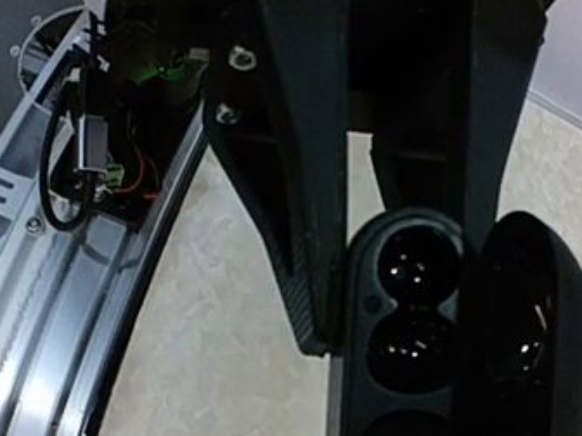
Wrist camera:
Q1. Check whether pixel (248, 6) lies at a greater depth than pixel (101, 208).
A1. no

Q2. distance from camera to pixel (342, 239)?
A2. 10.6 centimetres

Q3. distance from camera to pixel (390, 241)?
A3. 9.9 centimetres

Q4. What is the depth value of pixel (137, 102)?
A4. 36.1 centimetres

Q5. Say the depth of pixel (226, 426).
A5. 34.8 centimetres

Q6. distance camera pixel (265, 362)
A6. 36.9 centimetres

